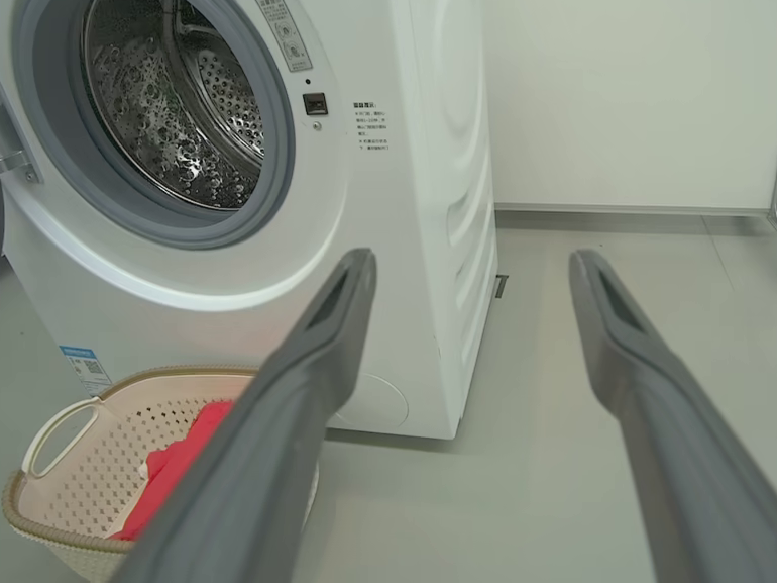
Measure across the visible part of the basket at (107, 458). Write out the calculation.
Actual size ≈ 23.9 cm
Endpoints: (46, 544), (173, 367)
Size in pixels = √((173 - 46)² + (544 - 367)²) = 218 px
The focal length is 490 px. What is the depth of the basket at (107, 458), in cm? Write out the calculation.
Depth = focal length · actual size / size in pixels = 490 · 23.9 / 218 = 53.7 cm
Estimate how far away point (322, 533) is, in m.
0.597
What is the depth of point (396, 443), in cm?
71.0
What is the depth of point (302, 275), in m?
0.576
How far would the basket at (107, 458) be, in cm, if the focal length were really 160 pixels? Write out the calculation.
Depth = focal length · actual size / size in pixels = 160 · 23.9 / 218 = 17.5 cm
